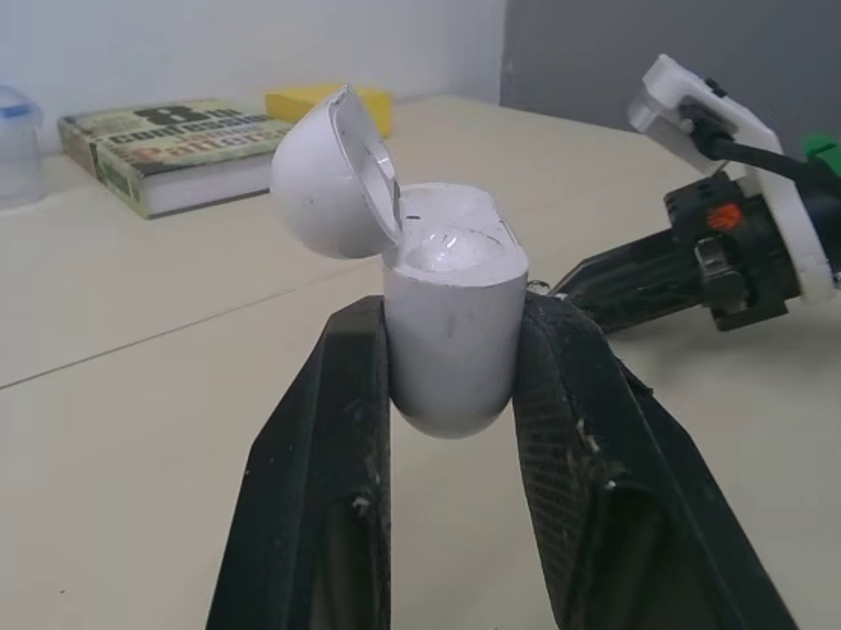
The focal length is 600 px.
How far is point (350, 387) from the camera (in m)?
0.07
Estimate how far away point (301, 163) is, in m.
0.07
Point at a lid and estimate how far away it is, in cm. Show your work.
Position in the image: (333, 180)
Edges: (305, 118), (367, 255)
Span in pixels = sqrt((367 - 305)**2 + (255 - 118)**2) = 150 px
Real span ~ 2.0 cm
Depth = focal length * real span / span in pixels = 600 * 2.0 / 150 = 8.0 cm
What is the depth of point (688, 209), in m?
0.24
